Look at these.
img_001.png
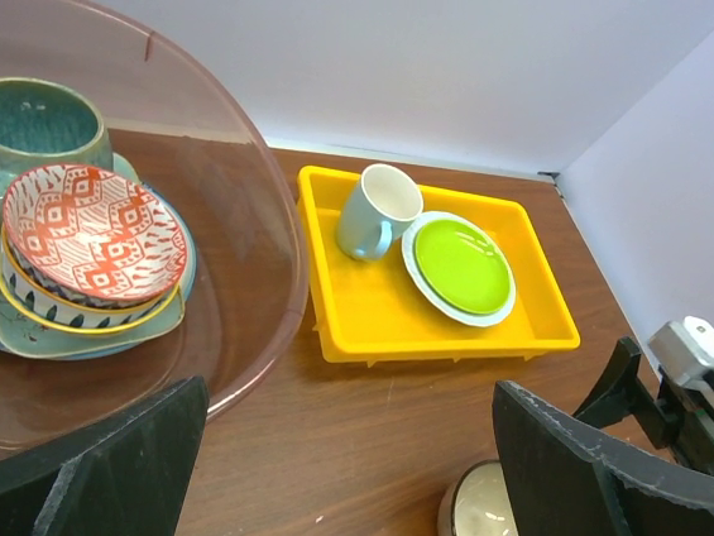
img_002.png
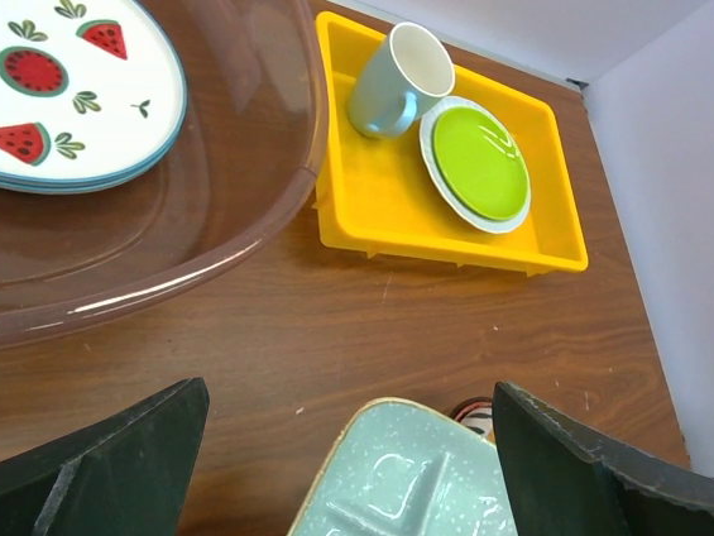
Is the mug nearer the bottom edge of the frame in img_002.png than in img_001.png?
no
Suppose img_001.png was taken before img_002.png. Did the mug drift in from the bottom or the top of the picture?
the bottom
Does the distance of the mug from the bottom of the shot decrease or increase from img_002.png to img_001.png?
decrease
